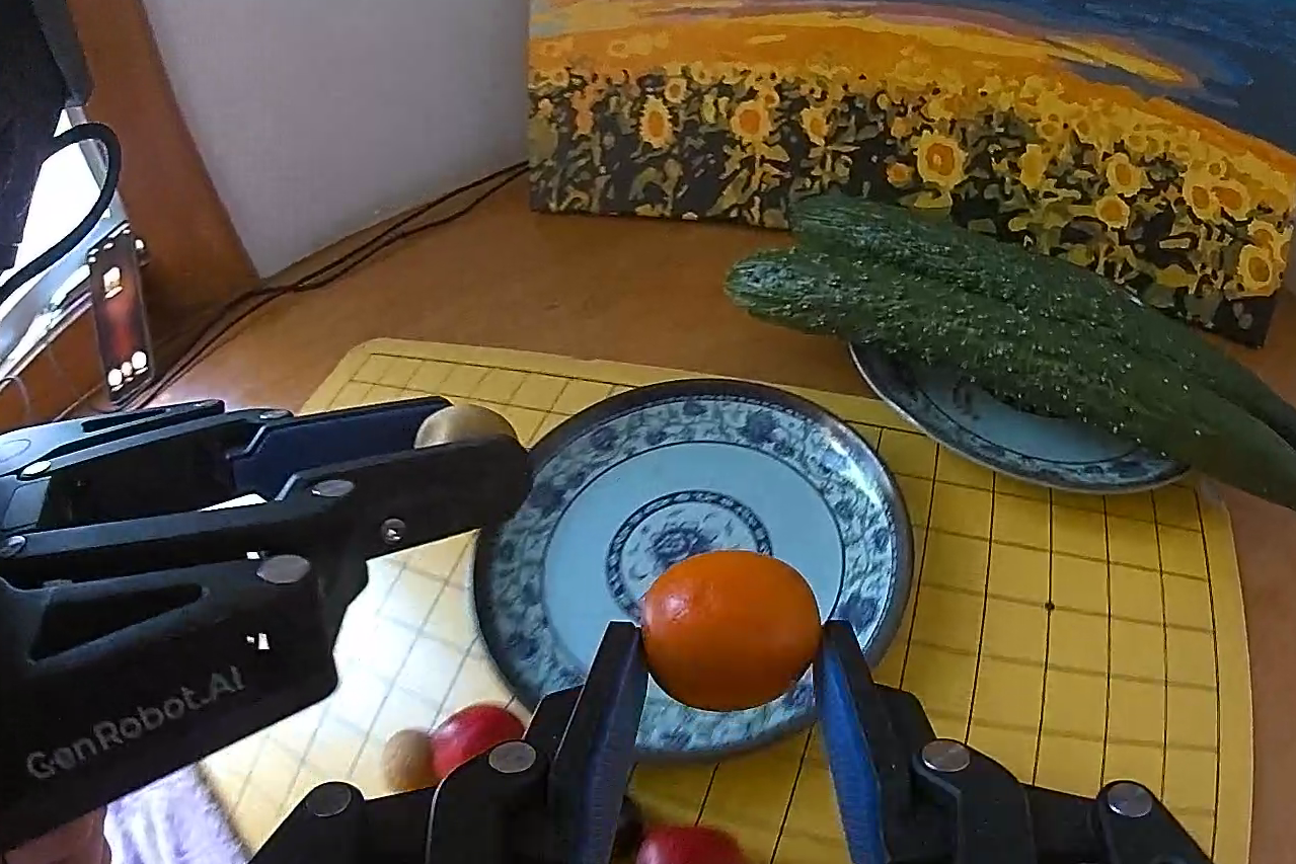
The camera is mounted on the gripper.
Would a 0.081 m slot accommodate the orange located at (729,623) widthwise? Answer yes or no.
Answer: Yes.
closest to cam between the blue-and-white patterned plate located at (656,477) and the orange located at (729,623)?
Answer: orange
Give me the range from the camera to the sunflower painting. Report lengths in m. Roughly is fine. Digits only.
Answer: 0.24
dist the blue-and-white patterned plate located at (656,477) to the sunflower painting located at (1026,19) in m? Roughly is fine. Digits only.
Answer: 0.30
